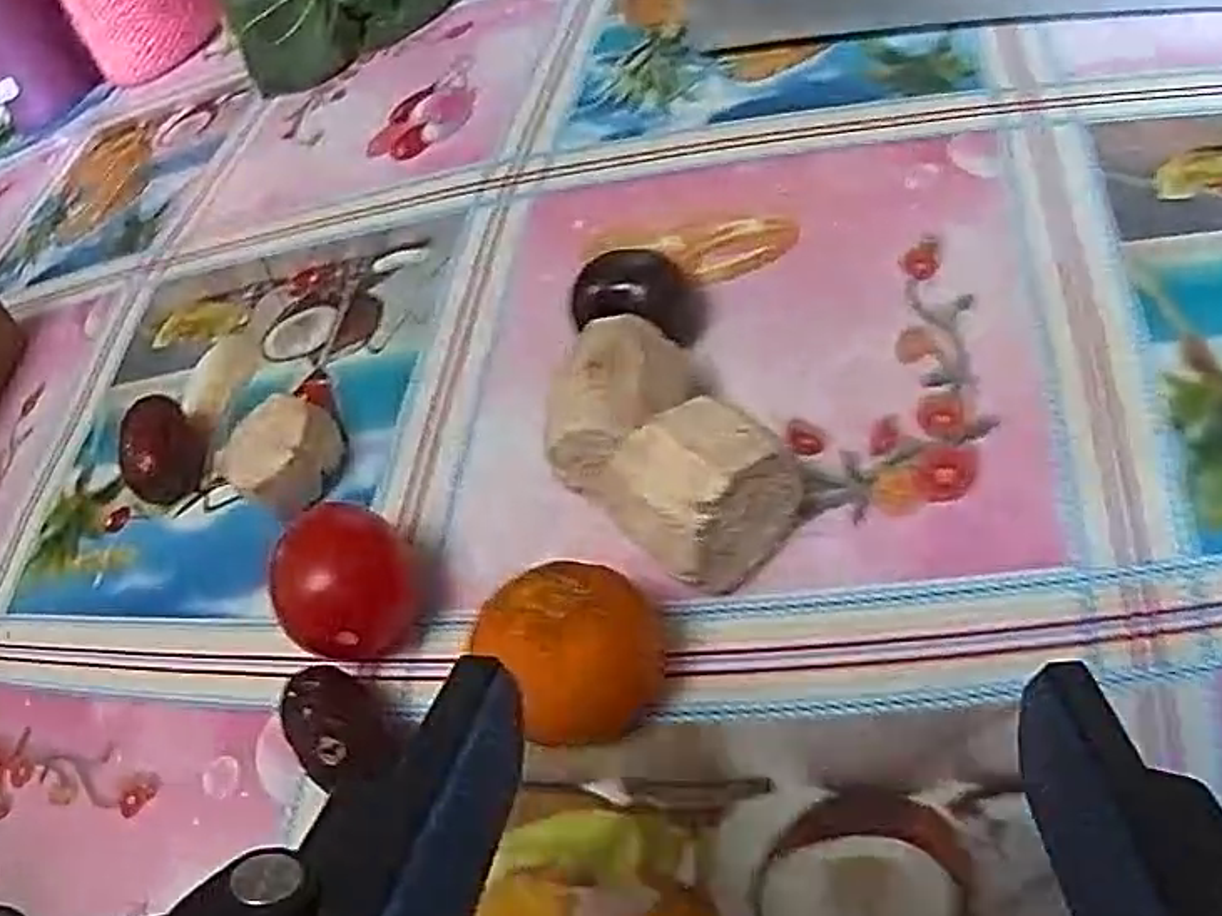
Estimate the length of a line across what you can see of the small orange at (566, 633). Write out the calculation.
Physical size ≈ 3.1 cm
Edge pixels: (525, 572), (631, 728)
Apparent size = sqrt((631 - 525)^2 + (728 - 572)^2) = 189 px
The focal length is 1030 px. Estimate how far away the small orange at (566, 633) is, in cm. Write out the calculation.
Depth = focal length * physical size / apparent size = 1030 * 3.1 / 189 = 16.9 cm
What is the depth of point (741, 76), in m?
0.297
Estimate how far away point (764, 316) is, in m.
0.227
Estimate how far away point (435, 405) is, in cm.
23.2
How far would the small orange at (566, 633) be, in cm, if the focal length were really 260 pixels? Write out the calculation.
Depth = focal length * physical size / apparent size = 260 * 3.1 / 189 = 4.3 cm
